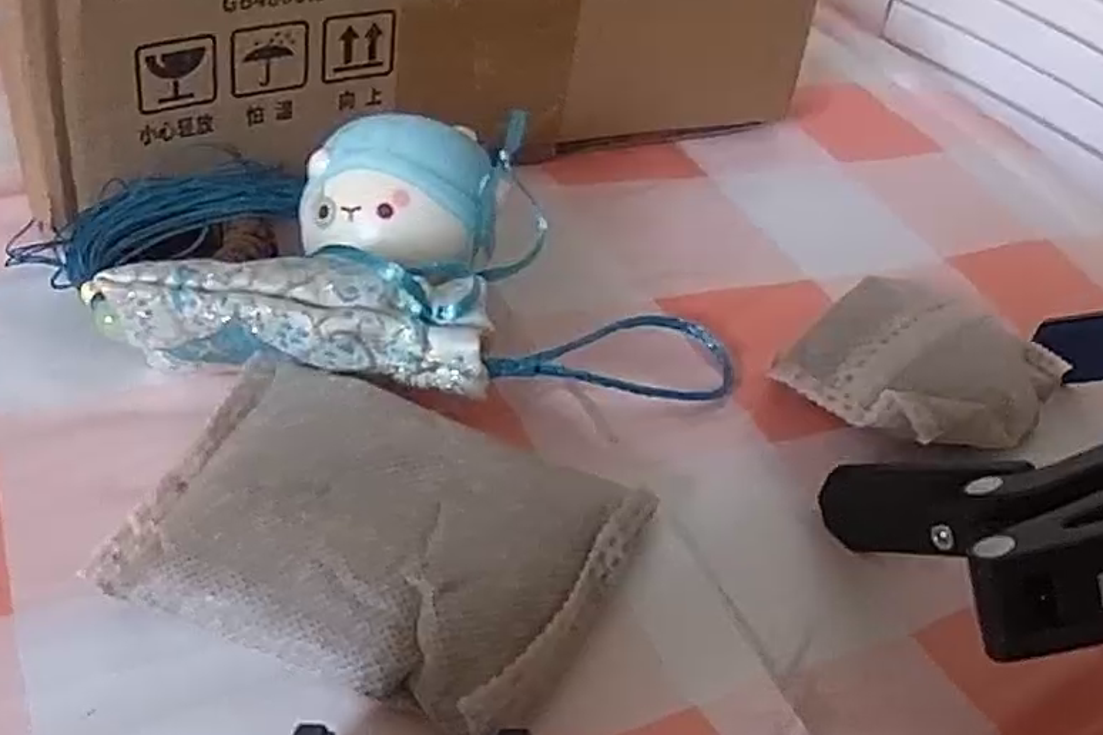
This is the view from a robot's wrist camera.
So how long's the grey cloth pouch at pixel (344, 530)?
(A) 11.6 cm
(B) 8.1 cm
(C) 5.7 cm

B

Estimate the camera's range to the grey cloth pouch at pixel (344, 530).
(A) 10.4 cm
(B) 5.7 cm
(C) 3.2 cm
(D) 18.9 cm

D

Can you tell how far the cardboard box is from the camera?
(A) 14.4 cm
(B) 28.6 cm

B

